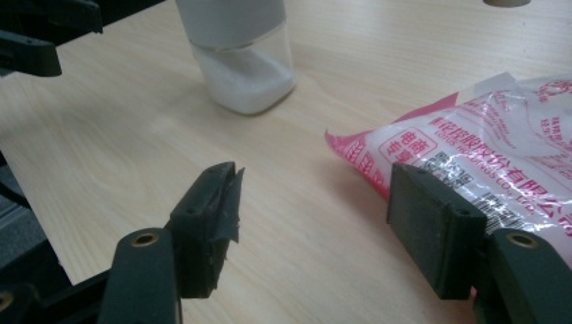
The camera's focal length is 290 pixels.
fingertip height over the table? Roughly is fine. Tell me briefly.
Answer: The tips are 3 inches up.
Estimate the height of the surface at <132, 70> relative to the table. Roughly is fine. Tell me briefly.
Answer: It's 0 inches up.
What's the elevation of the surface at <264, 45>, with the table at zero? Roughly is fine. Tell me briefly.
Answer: Its height is 2 inches.
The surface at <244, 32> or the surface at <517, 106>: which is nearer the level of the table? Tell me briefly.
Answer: It's the surface at <517, 106>.
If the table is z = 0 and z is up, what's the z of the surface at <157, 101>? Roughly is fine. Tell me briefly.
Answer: Its height is 0 inches.
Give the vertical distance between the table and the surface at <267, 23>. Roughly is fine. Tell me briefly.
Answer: Its height is 3 inches.
